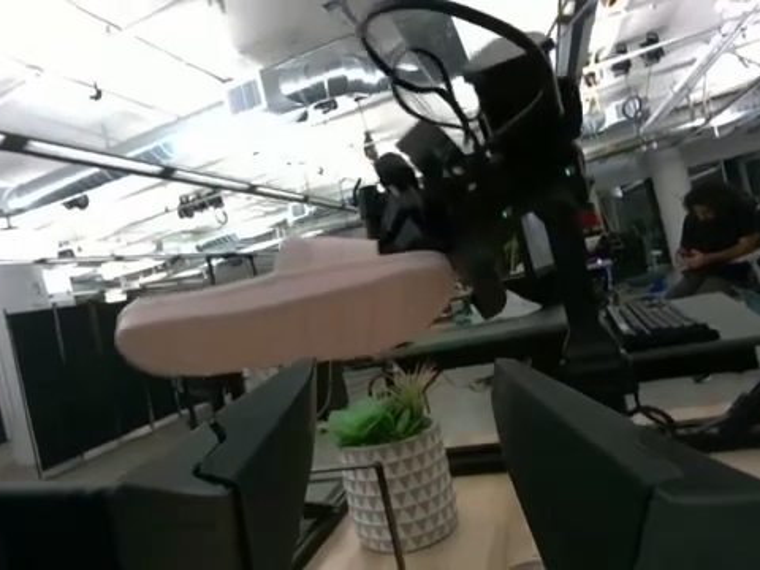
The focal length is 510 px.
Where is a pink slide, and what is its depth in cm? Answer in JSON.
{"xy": [345, 300], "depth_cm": 34.9}
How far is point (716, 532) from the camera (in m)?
0.048
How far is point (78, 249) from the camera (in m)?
4.719
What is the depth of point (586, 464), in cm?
6.9
